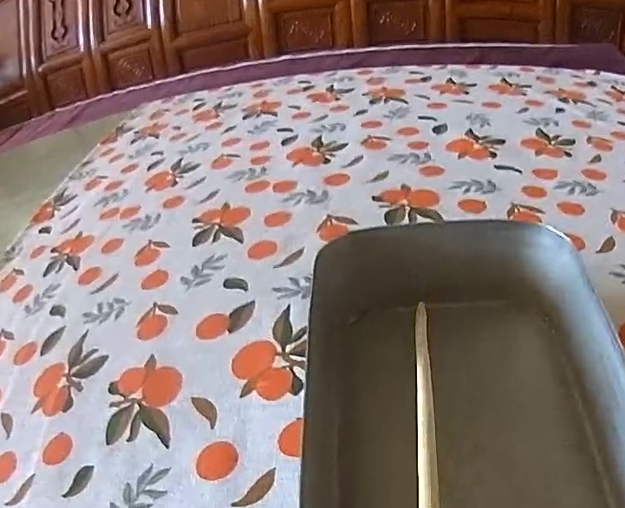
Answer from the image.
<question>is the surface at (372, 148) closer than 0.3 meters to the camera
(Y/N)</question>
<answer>N</answer>
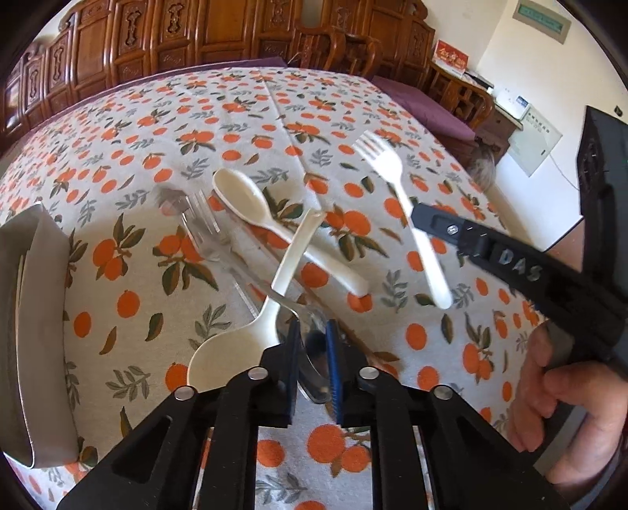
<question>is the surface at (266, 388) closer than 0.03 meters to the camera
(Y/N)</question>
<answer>N</answer>
